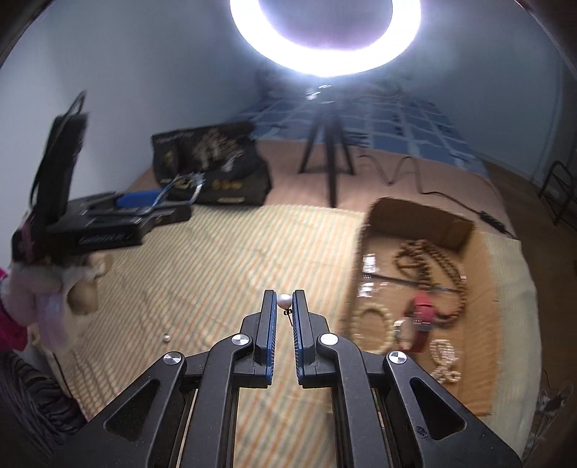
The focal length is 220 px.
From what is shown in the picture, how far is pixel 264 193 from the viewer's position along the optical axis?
390 mm

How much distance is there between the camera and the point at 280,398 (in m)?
0.185

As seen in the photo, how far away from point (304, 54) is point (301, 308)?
0.323 meters

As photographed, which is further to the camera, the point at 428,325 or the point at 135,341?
the point at 135,341

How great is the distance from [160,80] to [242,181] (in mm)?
542

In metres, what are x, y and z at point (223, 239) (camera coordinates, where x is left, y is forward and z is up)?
(0.096, 0.343, -0.001)

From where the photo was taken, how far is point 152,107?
0.510 meters

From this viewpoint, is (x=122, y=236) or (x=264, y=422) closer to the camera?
(x=122, y=236)

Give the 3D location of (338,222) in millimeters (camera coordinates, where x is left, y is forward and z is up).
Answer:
(-85, 339, 26)

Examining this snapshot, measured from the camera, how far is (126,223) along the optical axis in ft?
0.386

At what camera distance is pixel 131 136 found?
0.484 m

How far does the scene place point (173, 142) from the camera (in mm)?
349

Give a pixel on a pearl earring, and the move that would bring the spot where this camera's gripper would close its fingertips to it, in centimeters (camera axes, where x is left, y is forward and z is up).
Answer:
[284,300], offset (0.1, -1.0, 0.3)

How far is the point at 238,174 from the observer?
1.133 ft

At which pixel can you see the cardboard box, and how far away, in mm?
(426, 215), 261 mm

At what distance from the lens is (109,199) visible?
172 mm

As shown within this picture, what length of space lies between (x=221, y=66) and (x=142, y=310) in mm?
952

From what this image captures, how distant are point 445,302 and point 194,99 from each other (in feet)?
3.014

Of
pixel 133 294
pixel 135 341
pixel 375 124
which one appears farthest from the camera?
pixel 375 124
